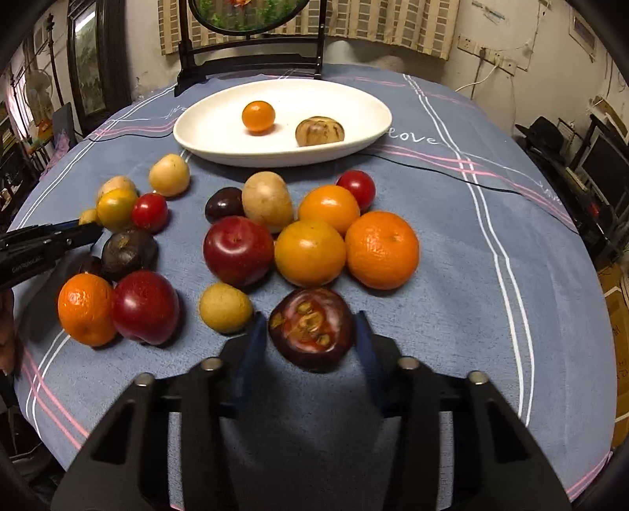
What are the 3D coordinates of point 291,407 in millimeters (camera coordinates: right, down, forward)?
(-9, 71, 99)

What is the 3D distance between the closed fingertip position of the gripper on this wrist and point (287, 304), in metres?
0.024

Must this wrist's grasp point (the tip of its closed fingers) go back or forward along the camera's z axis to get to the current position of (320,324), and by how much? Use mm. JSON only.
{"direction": "back", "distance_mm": 23}

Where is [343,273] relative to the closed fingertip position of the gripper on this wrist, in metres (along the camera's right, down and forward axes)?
(0.018, -0.026, 0.016)

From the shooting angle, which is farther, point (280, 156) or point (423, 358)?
point (280, 156)

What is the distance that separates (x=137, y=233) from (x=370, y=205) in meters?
0.175

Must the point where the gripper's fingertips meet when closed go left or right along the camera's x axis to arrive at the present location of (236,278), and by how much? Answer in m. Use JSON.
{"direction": "left", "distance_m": 0.039}

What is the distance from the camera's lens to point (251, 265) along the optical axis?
0.117 metres

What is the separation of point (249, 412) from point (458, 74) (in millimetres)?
1340

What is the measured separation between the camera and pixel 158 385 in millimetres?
63

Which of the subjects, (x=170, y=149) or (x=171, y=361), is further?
(x=170, y=149)

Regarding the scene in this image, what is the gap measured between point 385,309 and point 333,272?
40 millimetres

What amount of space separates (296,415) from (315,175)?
18.1cm

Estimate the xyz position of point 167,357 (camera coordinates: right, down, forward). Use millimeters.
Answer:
(-80, 56, 108)

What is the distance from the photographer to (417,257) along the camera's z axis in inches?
4.92

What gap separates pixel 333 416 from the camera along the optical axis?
96mm

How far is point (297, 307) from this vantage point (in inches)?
4.42

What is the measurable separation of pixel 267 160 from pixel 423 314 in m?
0.157

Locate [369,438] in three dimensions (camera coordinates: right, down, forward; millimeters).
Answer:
(27, 86, 88)

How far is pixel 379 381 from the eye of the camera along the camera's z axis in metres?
0.073

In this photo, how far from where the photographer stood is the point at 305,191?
190 mm

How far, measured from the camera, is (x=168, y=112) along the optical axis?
12.96 inches

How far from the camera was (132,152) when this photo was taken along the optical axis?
0.244 metres

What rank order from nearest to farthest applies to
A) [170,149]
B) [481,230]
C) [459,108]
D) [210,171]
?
[481,230], [210,171], [170,149], [459,108]

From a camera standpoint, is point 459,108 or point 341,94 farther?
point 459,108

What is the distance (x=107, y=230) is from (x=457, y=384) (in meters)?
0.268

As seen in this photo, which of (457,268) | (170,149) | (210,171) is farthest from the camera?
(170,149)
